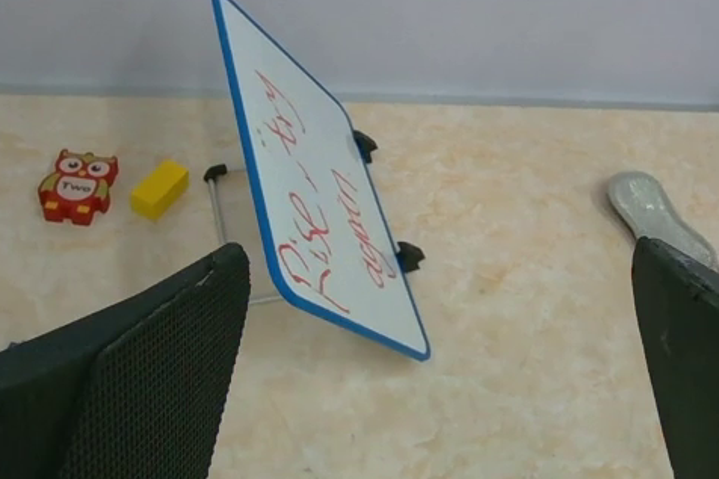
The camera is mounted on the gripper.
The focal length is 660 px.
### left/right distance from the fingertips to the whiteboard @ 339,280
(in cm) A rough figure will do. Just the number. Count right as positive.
-7

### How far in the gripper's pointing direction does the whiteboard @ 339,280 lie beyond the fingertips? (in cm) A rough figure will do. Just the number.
15

